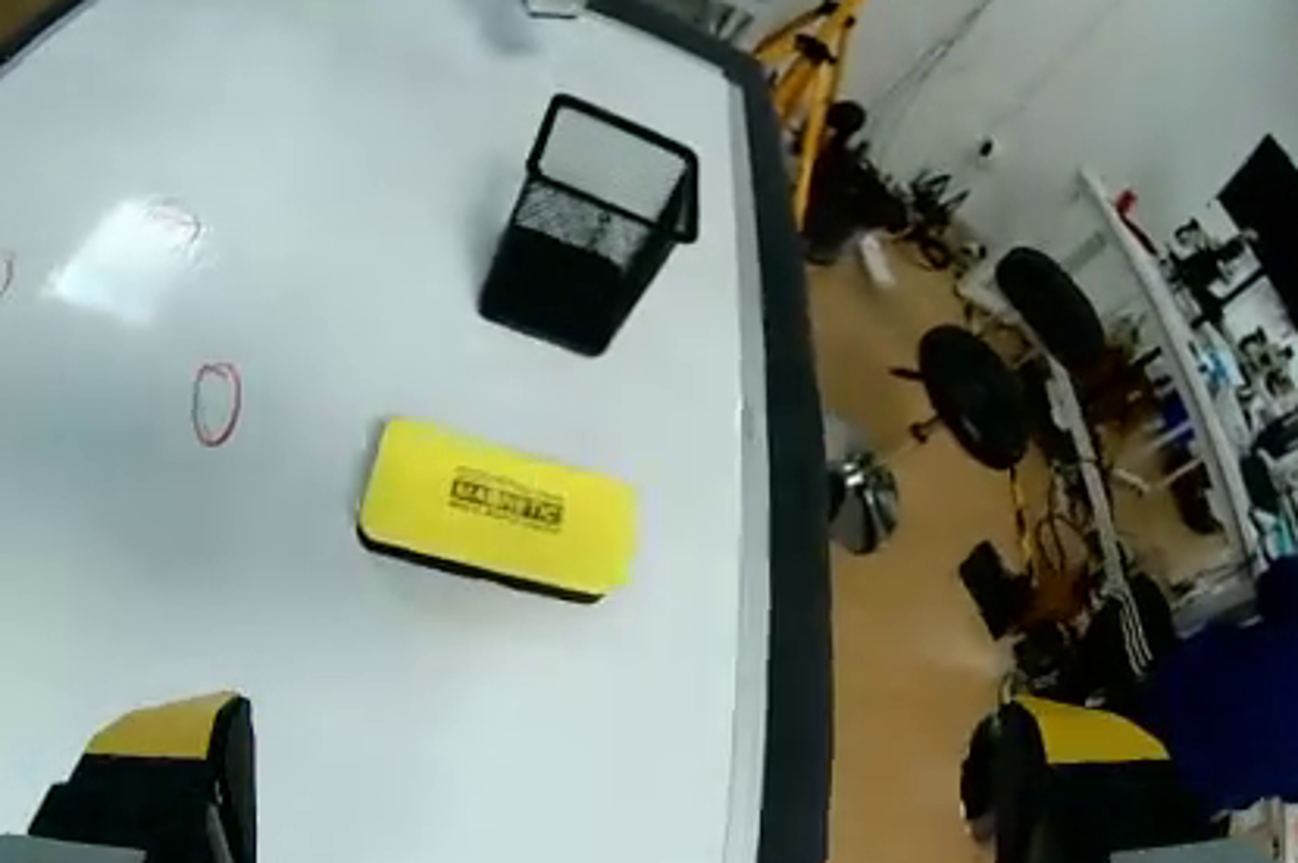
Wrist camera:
What is the maximum extent of the basket located at (592, 226)? Answer in a sentence. Answer: Measured end to end, the basket located at (592, 226) is approximately 119 millimetres.
How long would a straight line from the eraser located at (498, 511) to the basket located at (592, 226) be? Answer in a sentence. Answer: The direct distance between the eraser located at (498, 511) and the basket located at (592, 226) works out to 124 millimetres.
Measure the width of the basket located at (592, 226) from the image. Answer in a sentence. Answer: The basket located at (592, 226) is roughly 69 millimetres across.
